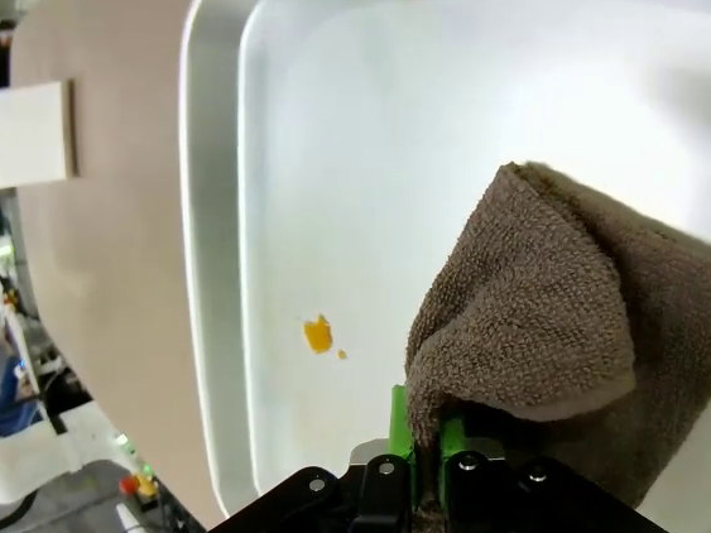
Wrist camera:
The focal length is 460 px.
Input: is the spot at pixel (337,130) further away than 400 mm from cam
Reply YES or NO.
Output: NO
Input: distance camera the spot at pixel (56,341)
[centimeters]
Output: roughly 70 cm
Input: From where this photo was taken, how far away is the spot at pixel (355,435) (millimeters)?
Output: roughly 214 mm
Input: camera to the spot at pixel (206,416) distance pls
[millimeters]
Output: roughly 259 mm
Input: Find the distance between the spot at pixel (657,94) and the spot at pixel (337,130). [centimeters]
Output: roughly 12 cm
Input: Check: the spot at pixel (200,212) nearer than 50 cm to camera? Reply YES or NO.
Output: YES
